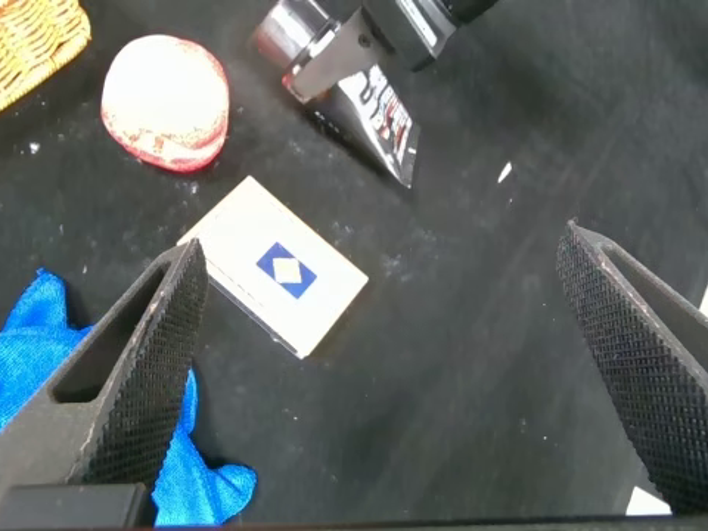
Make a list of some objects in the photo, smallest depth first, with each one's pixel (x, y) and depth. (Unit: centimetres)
red and white ball: [165, 98], 24.7 cm
white box: [261, 255], 27.7 cm

